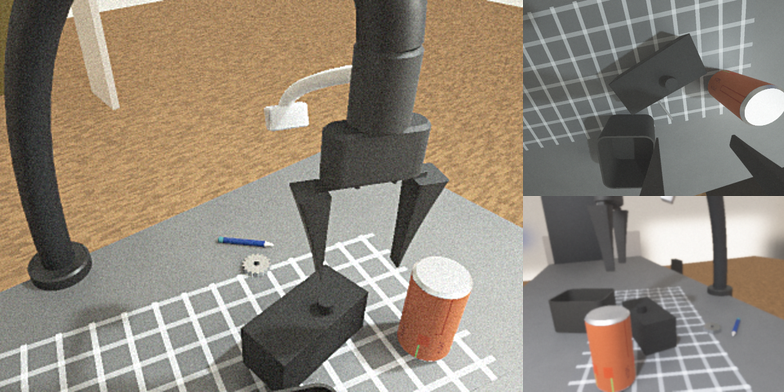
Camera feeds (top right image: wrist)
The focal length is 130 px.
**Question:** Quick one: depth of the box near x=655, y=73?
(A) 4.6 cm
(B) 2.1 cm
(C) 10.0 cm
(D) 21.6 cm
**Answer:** D

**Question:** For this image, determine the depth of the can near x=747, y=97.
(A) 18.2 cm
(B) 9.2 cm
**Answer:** A

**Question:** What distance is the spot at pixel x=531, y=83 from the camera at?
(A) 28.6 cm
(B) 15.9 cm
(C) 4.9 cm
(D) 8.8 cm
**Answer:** A

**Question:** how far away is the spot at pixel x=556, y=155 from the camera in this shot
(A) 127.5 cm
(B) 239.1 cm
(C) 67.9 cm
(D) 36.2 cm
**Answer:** D

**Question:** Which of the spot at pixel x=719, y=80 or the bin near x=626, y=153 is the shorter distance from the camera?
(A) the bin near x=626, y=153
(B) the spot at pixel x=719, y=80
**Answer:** B

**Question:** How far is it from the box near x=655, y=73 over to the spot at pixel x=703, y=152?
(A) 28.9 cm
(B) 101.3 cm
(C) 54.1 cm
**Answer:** A

